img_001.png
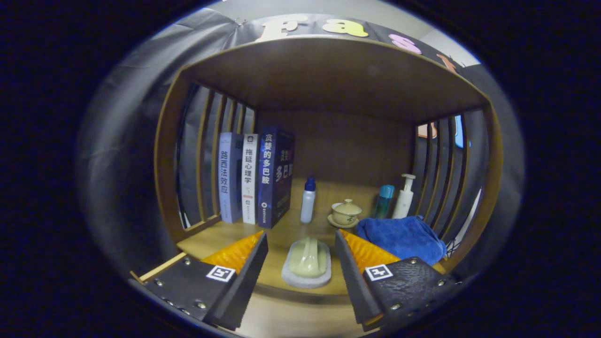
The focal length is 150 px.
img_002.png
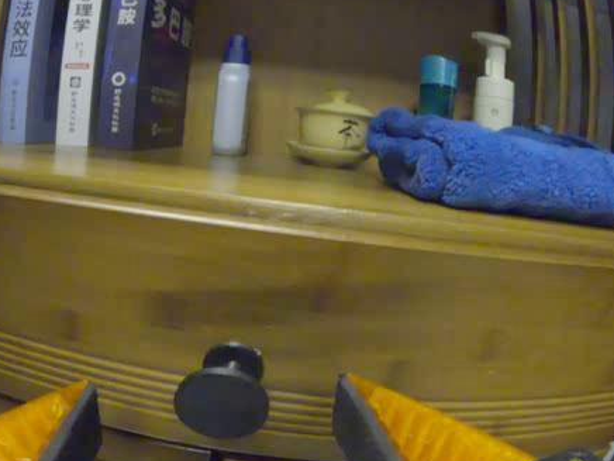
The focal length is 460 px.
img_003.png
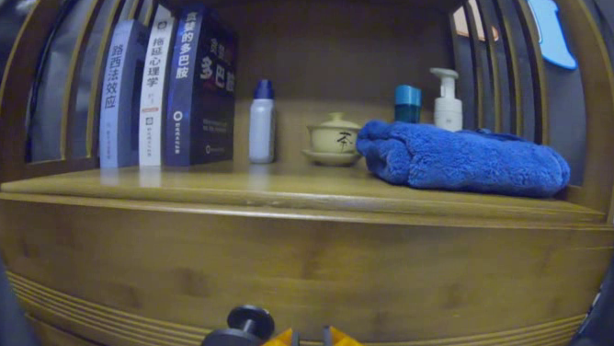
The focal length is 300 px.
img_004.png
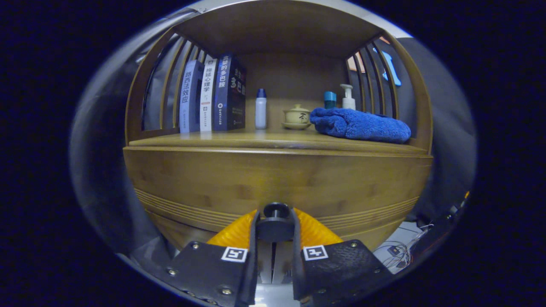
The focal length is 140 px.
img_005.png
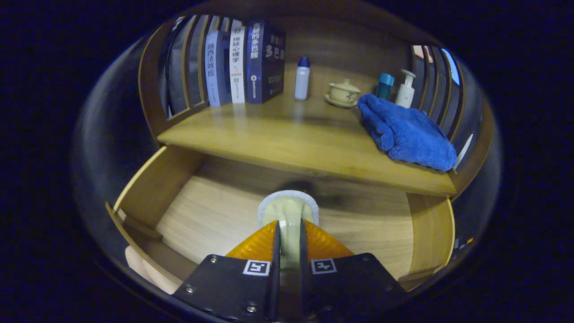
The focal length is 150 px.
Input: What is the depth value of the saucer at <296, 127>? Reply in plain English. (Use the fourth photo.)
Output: The estimated depth of the saucer at <296, 127> from the camera is 36.8 cm.
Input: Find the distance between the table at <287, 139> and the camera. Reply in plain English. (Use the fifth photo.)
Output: Measured from the camera, the table at <287, 139> is 18.4 cm away.
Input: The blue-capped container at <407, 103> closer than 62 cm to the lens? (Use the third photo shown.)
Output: yes
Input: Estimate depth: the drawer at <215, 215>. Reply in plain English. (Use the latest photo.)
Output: The depth at the drawer at <215, 215> is 21.3 cm.
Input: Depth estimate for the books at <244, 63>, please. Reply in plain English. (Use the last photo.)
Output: The books at <244, 63> sit 22.6 cm from the camera.
